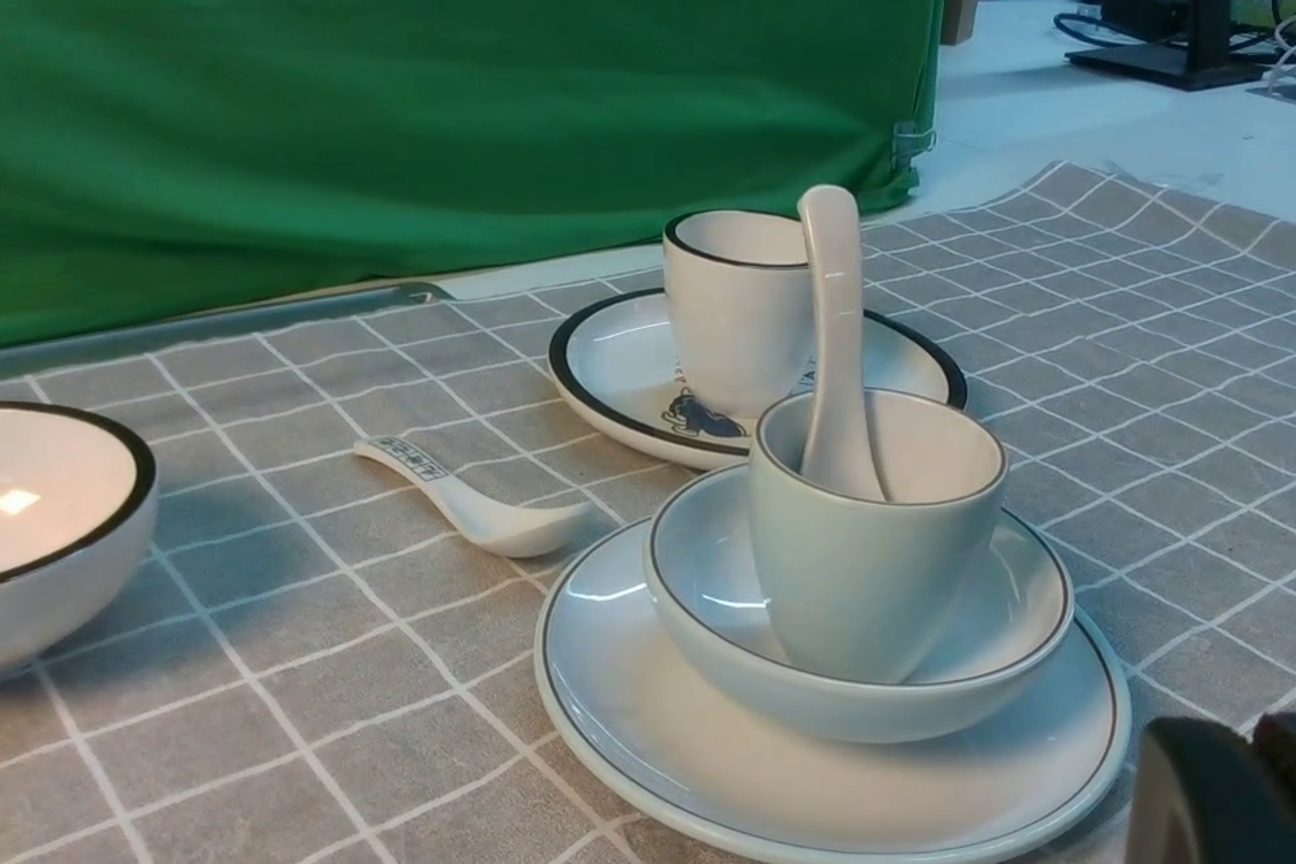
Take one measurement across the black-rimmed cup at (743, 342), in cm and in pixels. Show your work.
True size ≈ 9.3 cm
Opposite edges: (731, 211), (750, 416)
Size in pixels = sqrt((750 - 731)^2 + (416 - 211)^2) = 206 px
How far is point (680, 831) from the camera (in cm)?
31.2
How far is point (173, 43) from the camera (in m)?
0.54
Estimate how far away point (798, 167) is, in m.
0.80
